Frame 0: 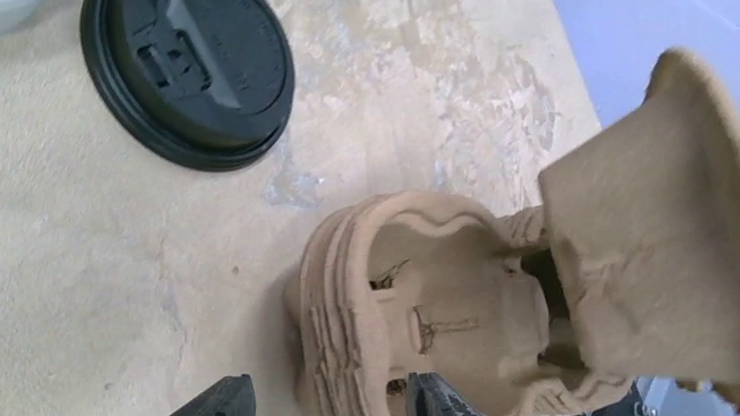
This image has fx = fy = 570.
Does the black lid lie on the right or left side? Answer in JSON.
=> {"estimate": "left"}
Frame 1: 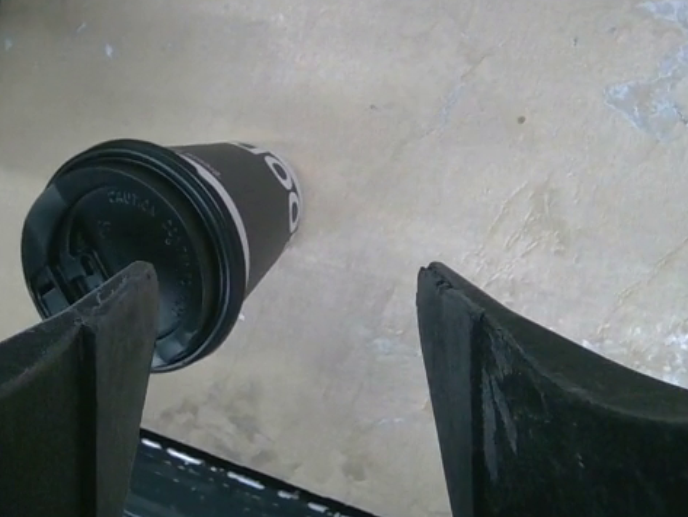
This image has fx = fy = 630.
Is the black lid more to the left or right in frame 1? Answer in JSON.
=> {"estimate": "left"}
